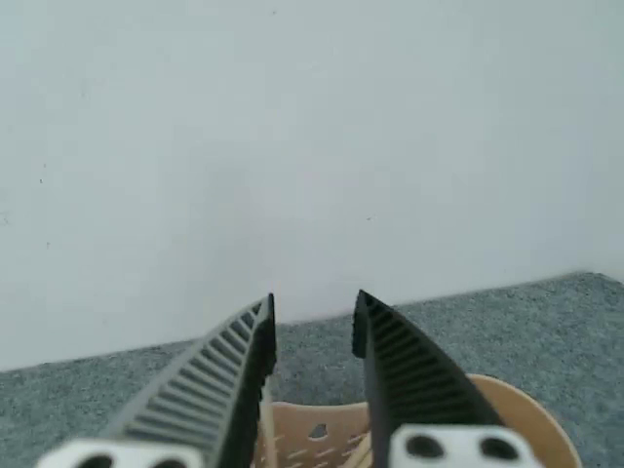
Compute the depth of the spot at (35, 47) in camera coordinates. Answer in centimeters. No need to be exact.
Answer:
Approximately 25 cm.
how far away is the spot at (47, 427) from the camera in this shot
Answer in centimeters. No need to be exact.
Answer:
Approximately 35 cm.
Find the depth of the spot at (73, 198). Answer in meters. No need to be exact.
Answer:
Approximately 0.31 m.
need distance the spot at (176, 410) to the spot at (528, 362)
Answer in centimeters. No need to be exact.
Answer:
Approximately 50 cm.
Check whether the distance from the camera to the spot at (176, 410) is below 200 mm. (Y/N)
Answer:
Y.
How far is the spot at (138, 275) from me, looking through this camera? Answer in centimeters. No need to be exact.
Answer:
Approximately 37 cm.
